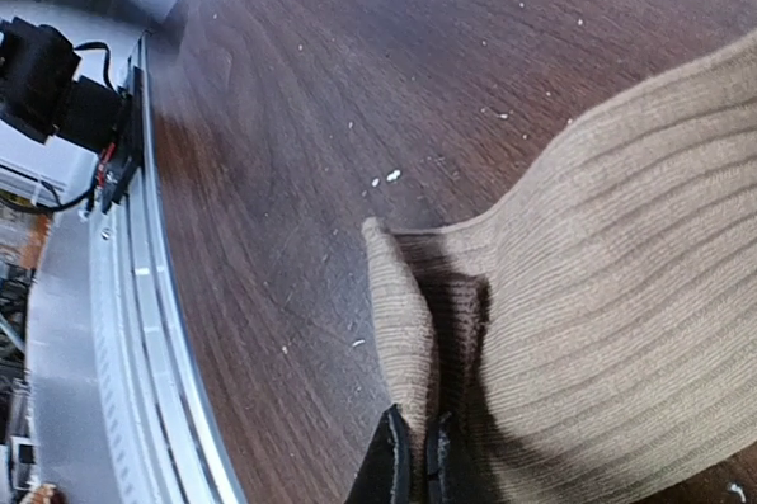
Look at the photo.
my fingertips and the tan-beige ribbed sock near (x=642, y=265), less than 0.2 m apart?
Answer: Yes
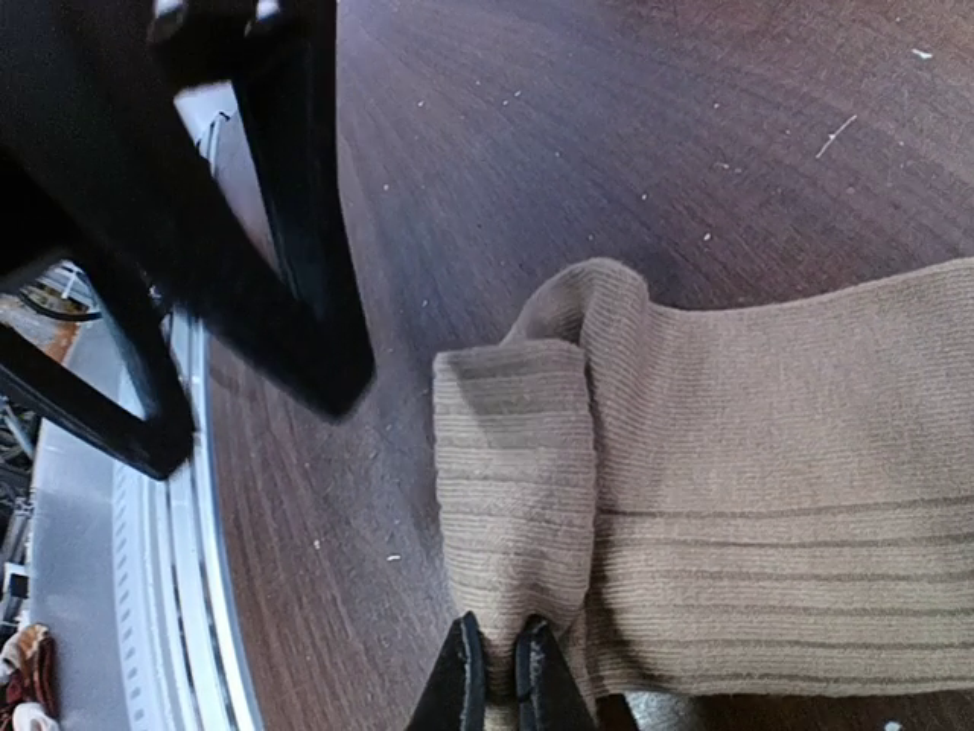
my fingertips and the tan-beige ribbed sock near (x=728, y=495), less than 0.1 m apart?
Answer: Yes
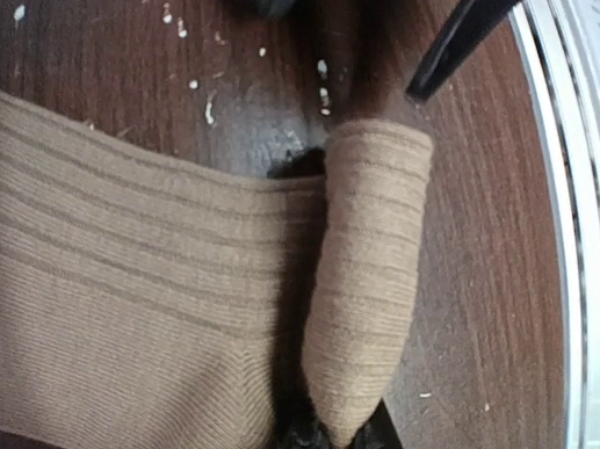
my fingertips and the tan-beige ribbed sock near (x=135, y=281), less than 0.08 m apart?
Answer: Yes
